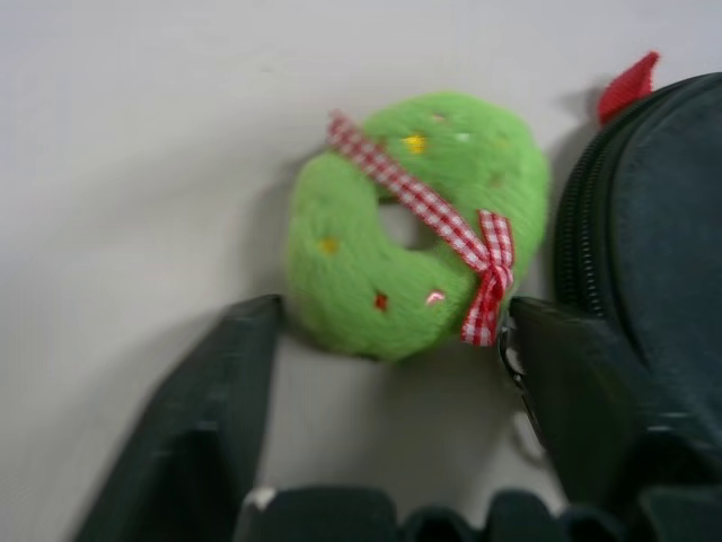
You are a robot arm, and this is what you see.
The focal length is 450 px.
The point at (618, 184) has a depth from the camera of 11 centimeters.
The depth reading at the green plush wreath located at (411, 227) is 11 centimeters.
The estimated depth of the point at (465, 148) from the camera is 11 centimeters.
